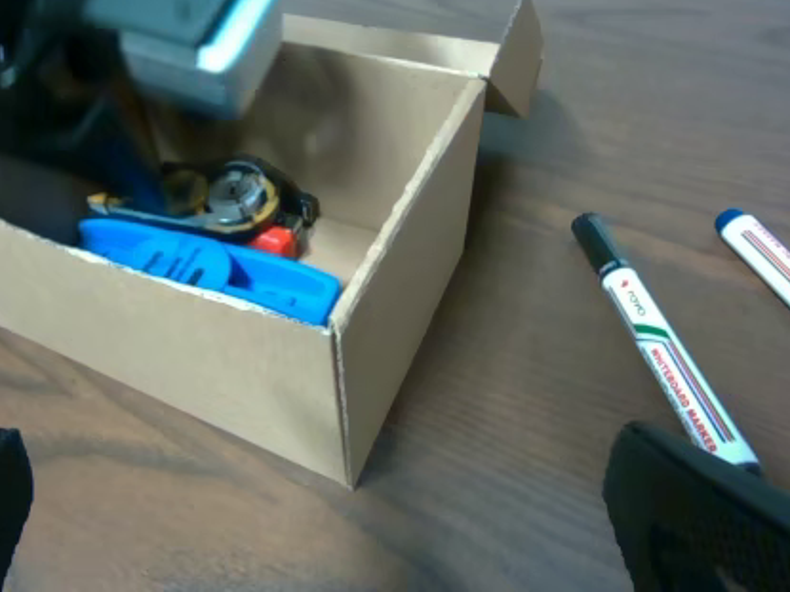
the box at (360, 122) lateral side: right
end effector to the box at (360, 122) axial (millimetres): 202
